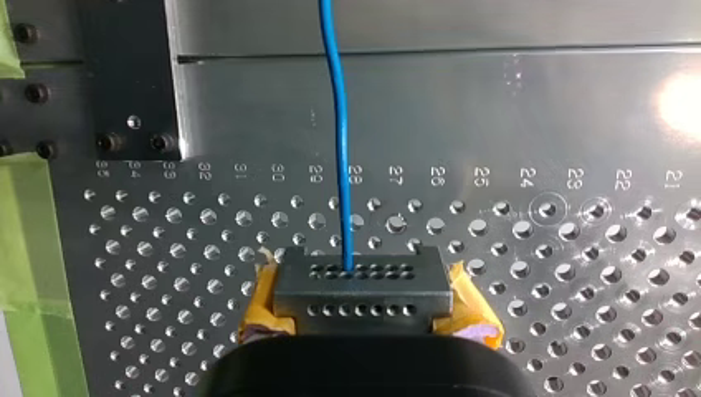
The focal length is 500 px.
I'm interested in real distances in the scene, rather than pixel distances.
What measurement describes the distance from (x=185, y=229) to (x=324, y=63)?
0.12m

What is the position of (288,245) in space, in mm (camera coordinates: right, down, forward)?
(-34, 17, 261)

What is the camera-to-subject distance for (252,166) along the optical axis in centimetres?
25.3

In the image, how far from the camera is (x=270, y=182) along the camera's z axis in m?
0.25

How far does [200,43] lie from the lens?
0.792 ft

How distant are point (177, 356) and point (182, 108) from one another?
0.476 ft

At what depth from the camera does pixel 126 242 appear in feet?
0.92

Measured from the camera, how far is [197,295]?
0.28 metres

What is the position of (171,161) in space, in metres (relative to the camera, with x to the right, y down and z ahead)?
(-0.095, -0.027, 0.260)

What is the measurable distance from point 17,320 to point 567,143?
0.33m

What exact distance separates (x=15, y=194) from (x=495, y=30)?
0.27 meters

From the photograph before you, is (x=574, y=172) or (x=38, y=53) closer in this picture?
(x=574, y=172)

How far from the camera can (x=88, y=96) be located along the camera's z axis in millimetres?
260

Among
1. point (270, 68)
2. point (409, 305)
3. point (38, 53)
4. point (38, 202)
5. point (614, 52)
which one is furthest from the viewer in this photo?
point (38, 202)

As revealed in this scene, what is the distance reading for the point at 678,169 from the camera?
21.4cm

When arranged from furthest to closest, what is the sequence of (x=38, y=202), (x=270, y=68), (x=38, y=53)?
1. (x=38, y=202)
2. (x=38, y=53)
3. (x=270, y=68)

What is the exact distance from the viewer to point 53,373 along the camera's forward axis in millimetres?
317

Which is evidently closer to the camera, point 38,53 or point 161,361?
point 38,53

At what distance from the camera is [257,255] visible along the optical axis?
0.872 ft

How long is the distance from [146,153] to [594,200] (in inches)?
8.60

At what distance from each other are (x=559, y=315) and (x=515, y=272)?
3.0cm

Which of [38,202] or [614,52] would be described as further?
[38,202]

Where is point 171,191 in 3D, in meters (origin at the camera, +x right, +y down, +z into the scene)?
(-0.097, -0.011, 0.266)
